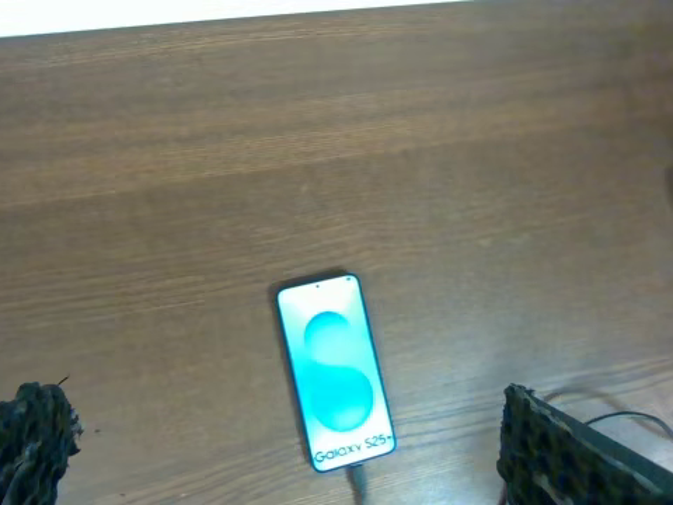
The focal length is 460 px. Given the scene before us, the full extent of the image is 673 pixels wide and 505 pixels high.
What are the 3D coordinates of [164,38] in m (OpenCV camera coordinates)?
(-0.155, -0.193, 0.396)

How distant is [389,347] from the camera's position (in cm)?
41.4

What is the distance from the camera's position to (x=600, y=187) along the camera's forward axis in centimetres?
49.5

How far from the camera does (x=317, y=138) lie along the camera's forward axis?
422 mm

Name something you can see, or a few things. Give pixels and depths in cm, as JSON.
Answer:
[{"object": "phone", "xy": [337, 373], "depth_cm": 39.1}]

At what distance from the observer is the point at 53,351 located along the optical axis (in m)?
0.34

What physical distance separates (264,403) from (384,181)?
0.745 feet

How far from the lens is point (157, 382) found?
1.181 ft

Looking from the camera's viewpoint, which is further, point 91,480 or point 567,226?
point 567,226

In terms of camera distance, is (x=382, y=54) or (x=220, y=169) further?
(x=382, y=54)

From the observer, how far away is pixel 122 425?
0.35m

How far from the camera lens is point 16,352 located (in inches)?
13.18

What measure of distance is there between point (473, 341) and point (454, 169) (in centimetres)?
16.5

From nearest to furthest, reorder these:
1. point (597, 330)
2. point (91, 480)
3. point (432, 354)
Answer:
point (91, 480) → point (432, 354) → point (597, 330)

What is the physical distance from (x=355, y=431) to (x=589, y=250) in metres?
0.30

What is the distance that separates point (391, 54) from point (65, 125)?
309mm

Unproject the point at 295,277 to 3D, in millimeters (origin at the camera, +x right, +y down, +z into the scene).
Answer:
(-37, 22, 400)

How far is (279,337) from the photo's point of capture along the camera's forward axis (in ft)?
1.28
